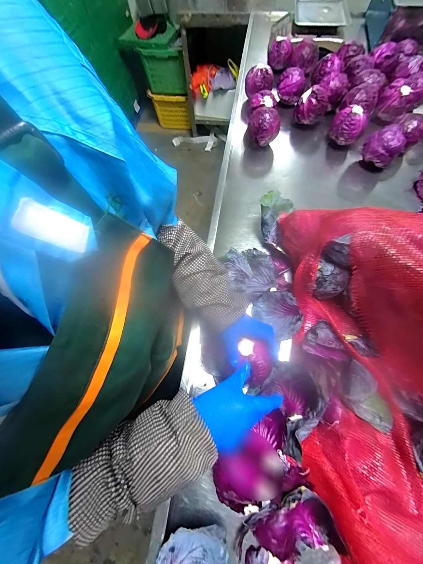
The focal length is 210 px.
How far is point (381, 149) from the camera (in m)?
0.634
